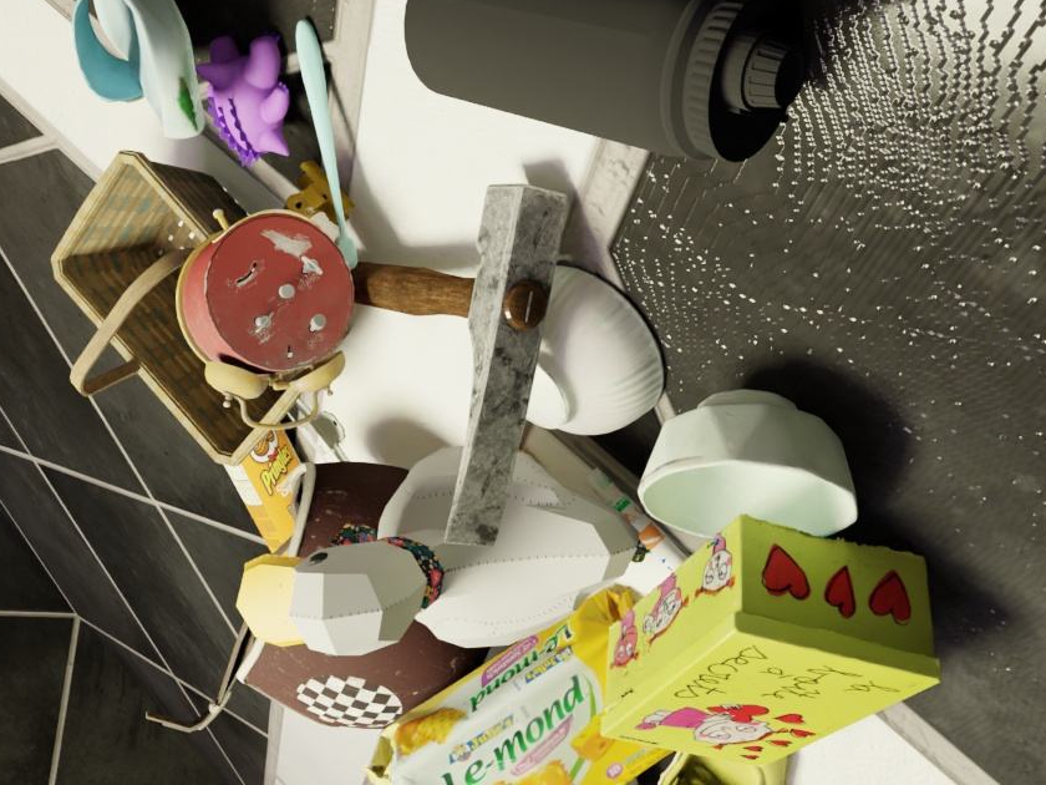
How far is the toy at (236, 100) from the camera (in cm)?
84.6
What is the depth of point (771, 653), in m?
0.664
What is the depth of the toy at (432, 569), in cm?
78.0
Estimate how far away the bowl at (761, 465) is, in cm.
64.5
